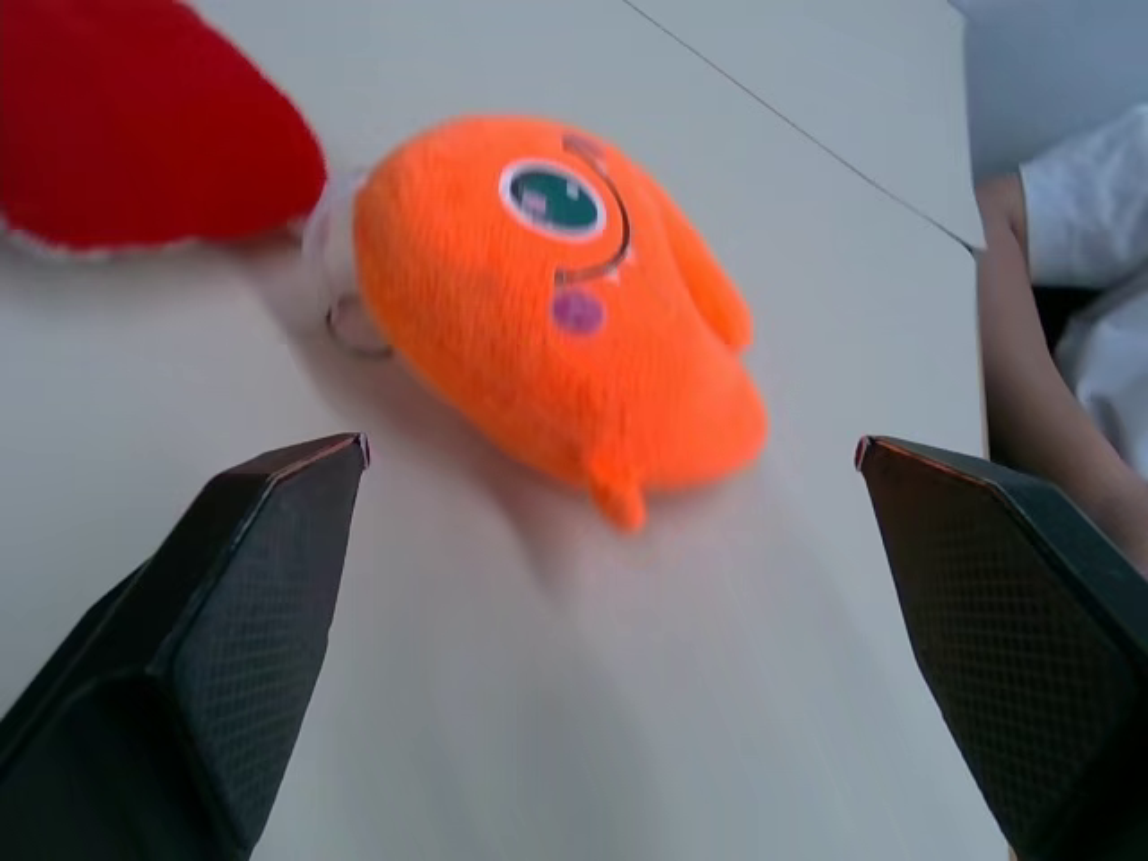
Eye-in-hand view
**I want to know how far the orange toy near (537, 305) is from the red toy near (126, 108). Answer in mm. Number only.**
92

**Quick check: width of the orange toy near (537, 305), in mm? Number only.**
102

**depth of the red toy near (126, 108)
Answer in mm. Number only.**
141

